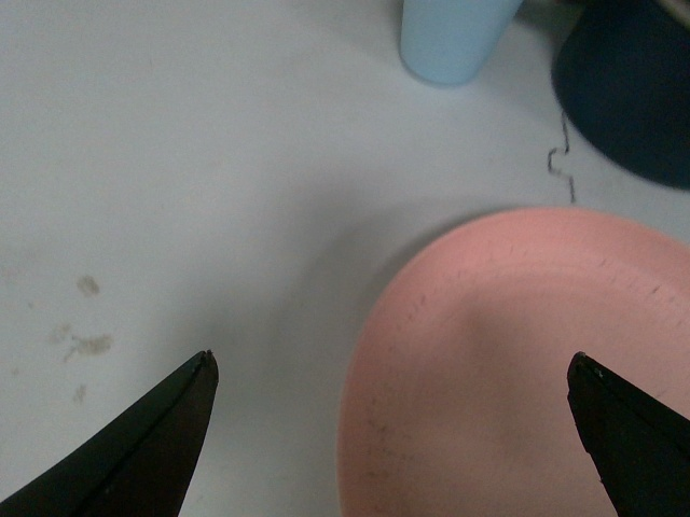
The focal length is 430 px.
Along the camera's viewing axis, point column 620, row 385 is 8.6 cm out.
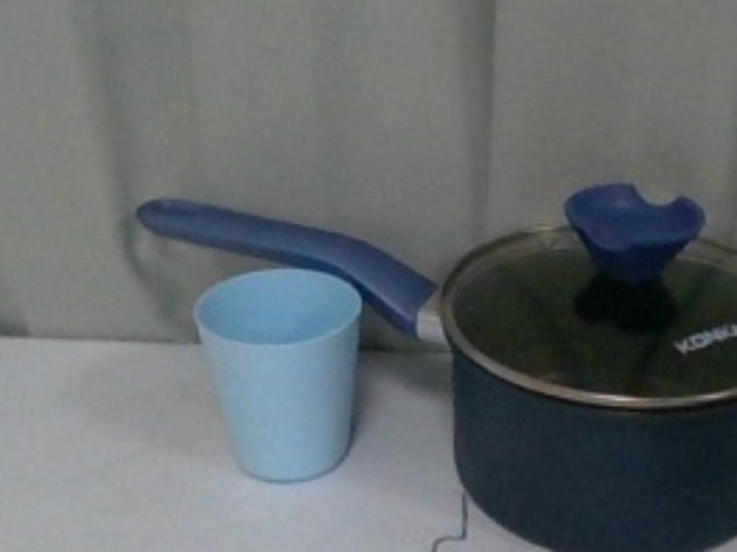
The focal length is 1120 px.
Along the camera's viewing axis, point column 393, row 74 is 55.7 cm out.
